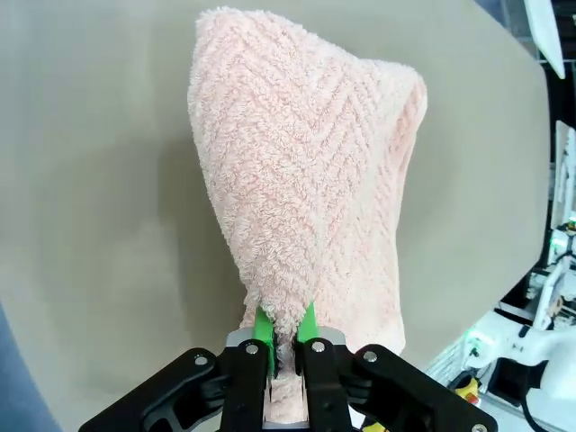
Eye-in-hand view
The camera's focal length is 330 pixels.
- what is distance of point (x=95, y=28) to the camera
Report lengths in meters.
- 0.157 meters or so.
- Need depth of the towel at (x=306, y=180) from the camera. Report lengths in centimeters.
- Depth: 12.8 centimeters.
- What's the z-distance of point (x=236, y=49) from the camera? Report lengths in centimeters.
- Roughly 11.7 centimeters.
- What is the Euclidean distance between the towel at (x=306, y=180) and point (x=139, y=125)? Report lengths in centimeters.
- That's roughly 12.7 centimeters.
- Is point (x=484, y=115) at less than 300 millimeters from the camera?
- no
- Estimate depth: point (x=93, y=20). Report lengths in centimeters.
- Depth: 15.4 centimeters.
